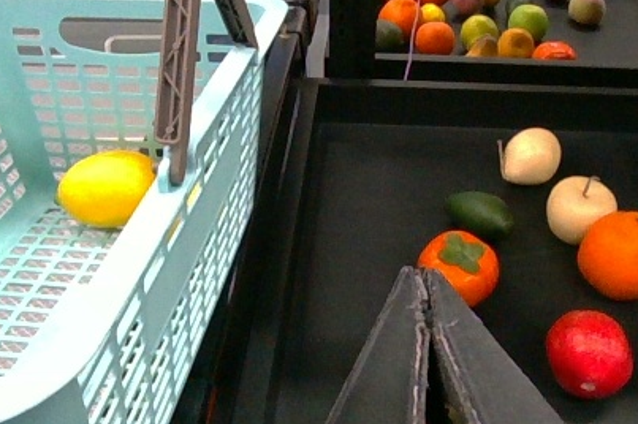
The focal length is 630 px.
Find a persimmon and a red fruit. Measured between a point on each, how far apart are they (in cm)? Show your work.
Persimmon: pixel (459, 265), depth ≈ 65.6 cm
Red fruit: pixel (589, 353), depth ≈ 56.3 cm
Difference across the image ≈ 12.1 cm
Depth difference = 65.6 - 56.3 = 9.3 cm
Straight-line distance = √(difference across the image² + depth difference²) = √(12.1² + 9.3²) = 15.3 cm
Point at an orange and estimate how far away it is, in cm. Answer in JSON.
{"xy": [624, 253], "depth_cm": 67.2}
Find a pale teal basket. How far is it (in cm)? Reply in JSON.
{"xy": [45, 402], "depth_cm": 18.1}
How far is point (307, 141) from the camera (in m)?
0.832
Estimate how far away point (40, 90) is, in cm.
53.1
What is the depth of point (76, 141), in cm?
55.1
